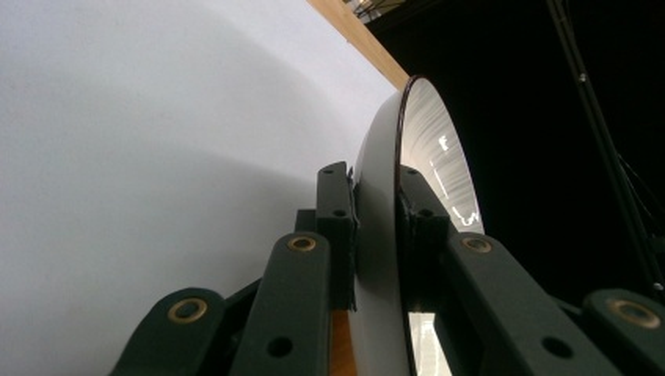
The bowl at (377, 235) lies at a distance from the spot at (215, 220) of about 90 mm.
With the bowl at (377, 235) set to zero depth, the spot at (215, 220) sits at 64 mm.
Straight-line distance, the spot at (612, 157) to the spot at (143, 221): 1384 mm.
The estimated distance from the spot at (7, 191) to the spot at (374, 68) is 357 mm.
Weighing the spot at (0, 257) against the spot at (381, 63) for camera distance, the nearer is the spot at (0, 257).
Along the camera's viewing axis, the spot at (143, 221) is 123 mm out.
